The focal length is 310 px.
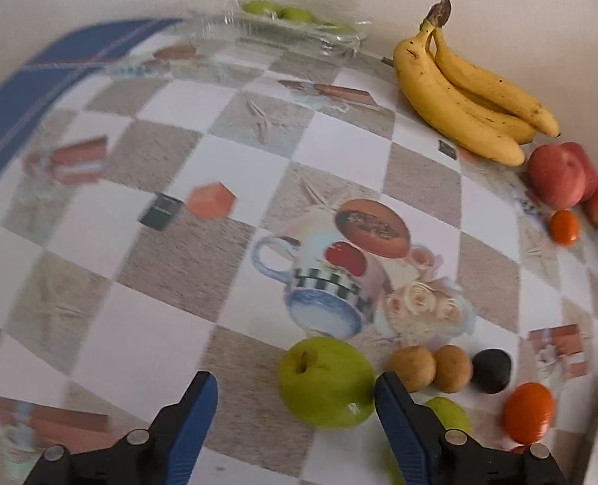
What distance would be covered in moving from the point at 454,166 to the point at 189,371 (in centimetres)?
25.5

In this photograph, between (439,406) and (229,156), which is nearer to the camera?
(439,406)

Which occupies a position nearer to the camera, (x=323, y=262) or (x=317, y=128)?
(x=323, y=262)

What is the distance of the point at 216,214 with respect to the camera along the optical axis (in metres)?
0.179

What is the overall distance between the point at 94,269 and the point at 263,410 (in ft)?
0.408

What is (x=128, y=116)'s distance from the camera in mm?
210

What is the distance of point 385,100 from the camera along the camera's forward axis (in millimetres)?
279

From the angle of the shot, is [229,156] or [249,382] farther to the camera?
[229,156]

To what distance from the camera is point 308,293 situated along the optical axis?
0.164 metres

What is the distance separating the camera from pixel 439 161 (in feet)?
0.782

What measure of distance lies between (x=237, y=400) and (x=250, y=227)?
3.82 inches

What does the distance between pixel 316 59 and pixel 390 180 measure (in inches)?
7.57

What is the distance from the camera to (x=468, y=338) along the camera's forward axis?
0.167 meters

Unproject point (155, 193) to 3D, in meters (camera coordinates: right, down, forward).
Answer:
(-0.091, -0.035, 0.181)

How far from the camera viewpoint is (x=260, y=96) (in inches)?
9.44

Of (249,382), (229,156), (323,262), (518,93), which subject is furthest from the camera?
(518,93)

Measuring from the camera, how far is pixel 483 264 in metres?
0.196

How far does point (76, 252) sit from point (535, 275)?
341 millimetres

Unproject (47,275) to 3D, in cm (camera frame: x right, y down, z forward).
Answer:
(-15.5, 1.2, 14.2)

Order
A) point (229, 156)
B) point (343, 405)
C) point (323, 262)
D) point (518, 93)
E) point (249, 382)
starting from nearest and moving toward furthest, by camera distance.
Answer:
1. point (343, 405)
2. point (249, 382)
3. point (323, 262)
4. point (229, 156)
5. point (518, 93)

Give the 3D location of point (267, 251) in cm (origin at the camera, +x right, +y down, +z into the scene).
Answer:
(-1.8, 0.5, 17.2)

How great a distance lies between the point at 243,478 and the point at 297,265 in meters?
0.117

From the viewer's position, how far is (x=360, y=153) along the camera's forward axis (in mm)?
224
